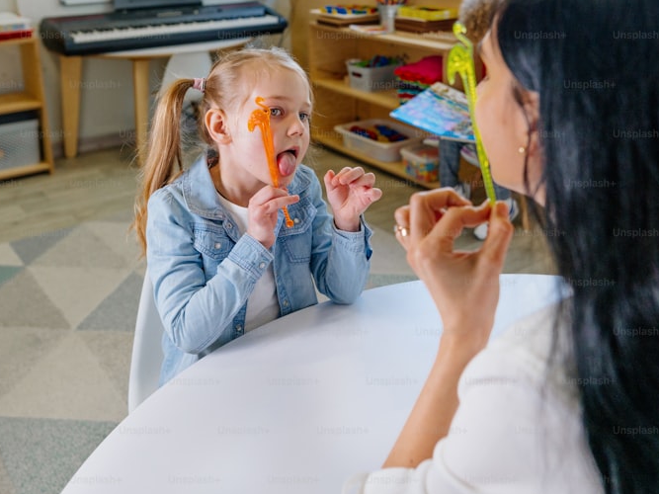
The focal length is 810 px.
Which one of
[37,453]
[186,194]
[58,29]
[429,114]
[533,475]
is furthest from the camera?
[58,29]

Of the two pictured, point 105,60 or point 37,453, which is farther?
point 105,60

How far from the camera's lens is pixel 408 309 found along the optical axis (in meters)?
1.23

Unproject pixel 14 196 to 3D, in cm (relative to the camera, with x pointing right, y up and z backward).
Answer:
(-141, 23, -375)

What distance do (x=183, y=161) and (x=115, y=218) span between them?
81.6 inches

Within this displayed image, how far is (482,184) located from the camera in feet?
11.9

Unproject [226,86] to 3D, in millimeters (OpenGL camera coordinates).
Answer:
(-180, 283, -1441)

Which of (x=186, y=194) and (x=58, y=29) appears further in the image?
(x=58, y=29)

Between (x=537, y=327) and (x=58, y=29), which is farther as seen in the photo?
(x=58, y=29)

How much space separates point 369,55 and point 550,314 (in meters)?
3.87

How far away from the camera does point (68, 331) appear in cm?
259

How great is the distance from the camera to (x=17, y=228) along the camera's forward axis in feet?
11.1

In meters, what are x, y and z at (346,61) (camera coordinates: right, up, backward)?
(0.09, 0.99, -4.34)

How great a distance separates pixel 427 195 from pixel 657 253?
11.5 inches

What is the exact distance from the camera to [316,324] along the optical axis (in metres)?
1.20

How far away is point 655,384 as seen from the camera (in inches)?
22.4

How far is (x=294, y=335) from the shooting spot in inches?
46.0

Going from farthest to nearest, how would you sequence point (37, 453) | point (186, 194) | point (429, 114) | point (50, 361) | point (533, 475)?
point (429, 114)
point (50, 361)
point (37, 453)
point (186, 194)
point (533, 475)

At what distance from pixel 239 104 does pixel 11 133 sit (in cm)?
283

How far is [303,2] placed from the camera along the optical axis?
4584 millimetres

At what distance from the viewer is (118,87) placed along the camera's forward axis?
14.3 feet

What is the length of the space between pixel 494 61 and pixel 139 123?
3.57 m

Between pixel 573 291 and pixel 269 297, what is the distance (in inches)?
32.3
